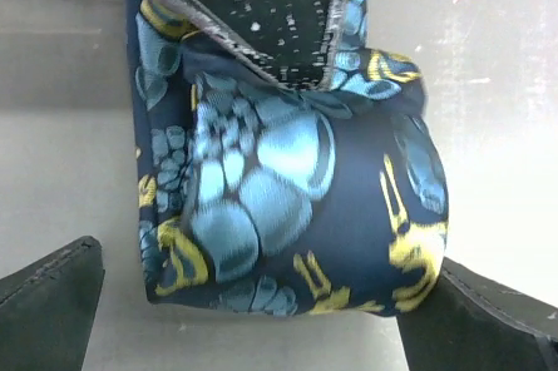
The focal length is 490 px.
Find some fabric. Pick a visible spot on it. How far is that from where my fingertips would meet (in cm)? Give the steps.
Where the fingertips would meet: at (242, 248), depth ≈ 14.9 cm
Fabric: at (290, 202), depth ≈ 10.4 cm
Forward = object depth − fingertip depth = 10.4 − 14.9 = -4.5 cm
Right of the fingertips ≈ 1.0 cm
Down from the fingertips ≈ -1.5 cm
Total distance = √(forward² + right² + down²) = √((-4.5)² + 1.0² + (-1.5)²) = 4.8 cm
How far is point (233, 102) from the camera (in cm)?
11.0
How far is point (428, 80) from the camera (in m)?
0.159
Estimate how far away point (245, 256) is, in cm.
10.4
